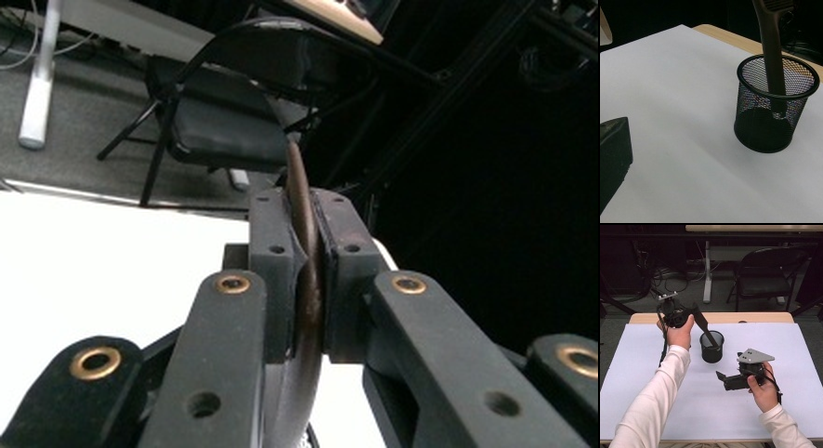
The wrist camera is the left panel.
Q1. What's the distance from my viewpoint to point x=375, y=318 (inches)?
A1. approx. 3 inches

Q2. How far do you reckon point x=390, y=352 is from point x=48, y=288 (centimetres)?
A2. approx. 30 centimetres

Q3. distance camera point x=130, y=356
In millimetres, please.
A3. approx. 59 millimetres

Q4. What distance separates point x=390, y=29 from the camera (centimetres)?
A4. approx. 123 centimetres

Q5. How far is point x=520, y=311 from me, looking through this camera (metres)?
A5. approx. 1.15 metres

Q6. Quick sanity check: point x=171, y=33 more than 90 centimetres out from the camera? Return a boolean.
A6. true

